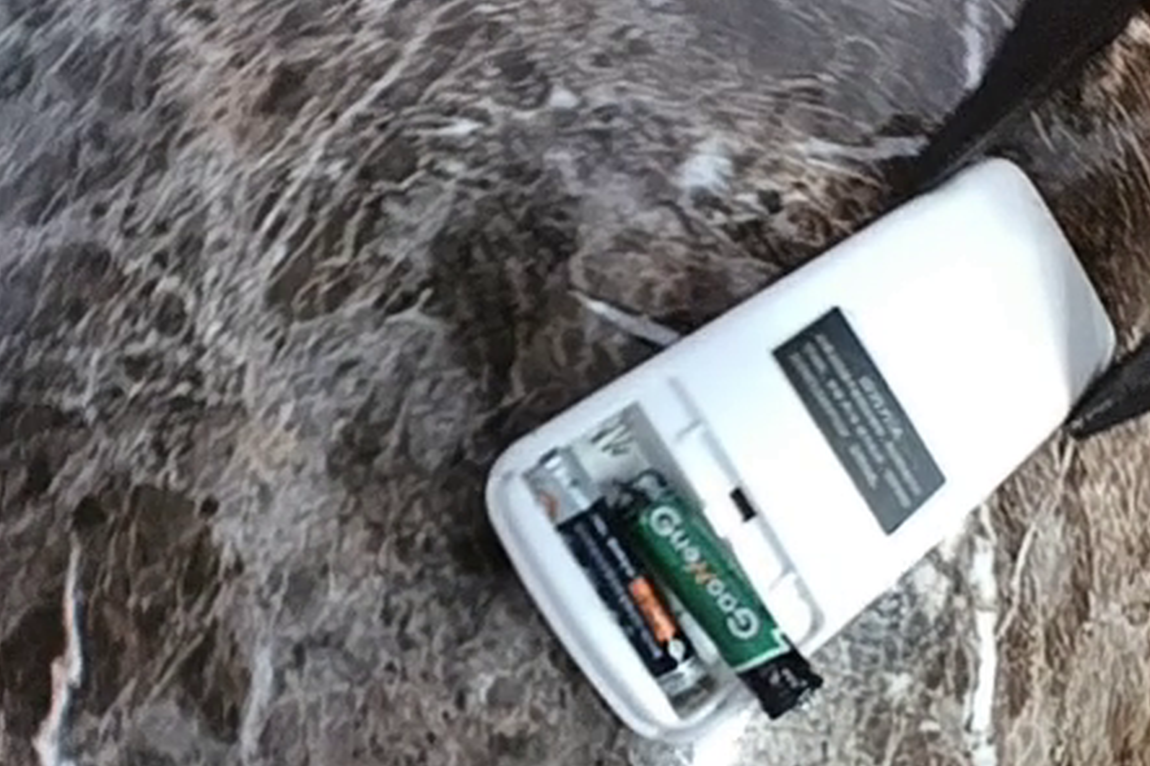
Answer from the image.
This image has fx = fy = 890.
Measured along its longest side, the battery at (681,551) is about 42 mm.
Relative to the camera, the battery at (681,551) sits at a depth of 134 mm.
